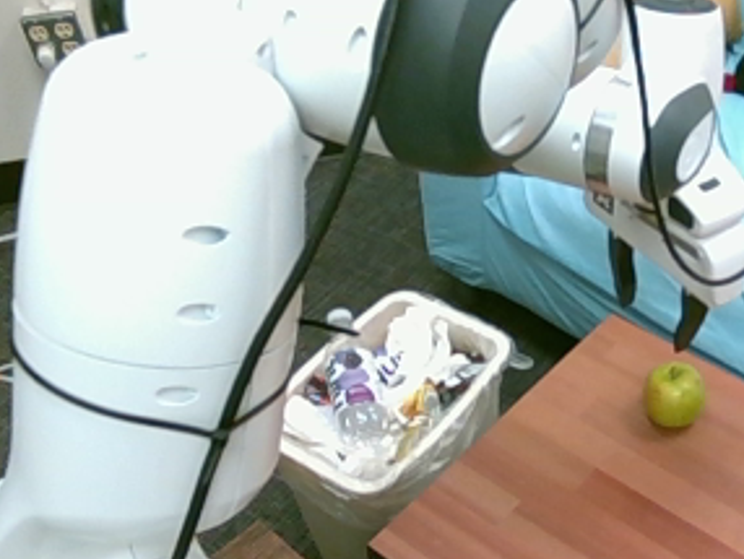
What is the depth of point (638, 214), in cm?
97.1
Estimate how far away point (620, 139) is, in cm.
77.2
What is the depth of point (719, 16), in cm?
81.8
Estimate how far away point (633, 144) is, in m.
0.769
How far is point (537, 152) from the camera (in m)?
0.812
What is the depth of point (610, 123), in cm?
77.4
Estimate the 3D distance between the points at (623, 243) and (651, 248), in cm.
6.1
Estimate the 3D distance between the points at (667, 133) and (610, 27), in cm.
19.5
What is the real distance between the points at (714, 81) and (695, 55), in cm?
4.2
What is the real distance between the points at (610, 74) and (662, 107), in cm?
5.8
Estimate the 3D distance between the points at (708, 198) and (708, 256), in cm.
5.0
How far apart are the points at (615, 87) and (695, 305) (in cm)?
26.5
